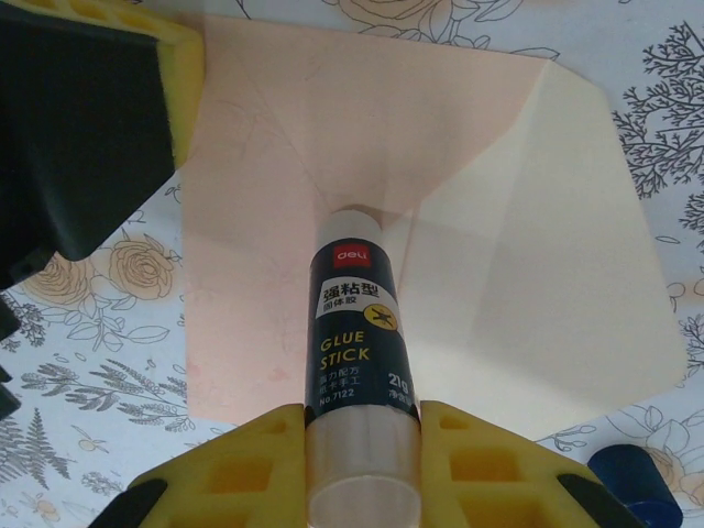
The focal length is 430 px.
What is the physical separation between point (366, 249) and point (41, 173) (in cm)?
7.8

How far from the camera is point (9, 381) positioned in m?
0.21

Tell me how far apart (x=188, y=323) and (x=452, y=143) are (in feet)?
0.41

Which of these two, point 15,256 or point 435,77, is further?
point 435,77

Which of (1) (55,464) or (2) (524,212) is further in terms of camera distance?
(1) (55,464)

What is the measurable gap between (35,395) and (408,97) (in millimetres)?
221

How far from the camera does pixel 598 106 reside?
0.411ft

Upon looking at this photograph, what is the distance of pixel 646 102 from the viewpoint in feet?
0.41

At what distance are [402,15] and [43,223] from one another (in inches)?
4.33

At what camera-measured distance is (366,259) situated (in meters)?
0.12

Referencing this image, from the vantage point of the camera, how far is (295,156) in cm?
14.3

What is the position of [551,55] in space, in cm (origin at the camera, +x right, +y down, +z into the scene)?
(5.6, -6.0, 12.2)

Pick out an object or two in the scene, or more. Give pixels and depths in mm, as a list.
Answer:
- salmon-pink envelope (276, 165): 145 mm
- dark-labelled glue stick (358, 319): 96 mm

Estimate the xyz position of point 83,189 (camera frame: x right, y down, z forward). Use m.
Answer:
(-0.062, -0.017, 0.098)

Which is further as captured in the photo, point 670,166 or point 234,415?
point 234,415

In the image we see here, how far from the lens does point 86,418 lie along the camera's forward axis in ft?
0.69

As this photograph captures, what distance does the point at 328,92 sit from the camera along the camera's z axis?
0.438 feet

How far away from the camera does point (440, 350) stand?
0.17 metres
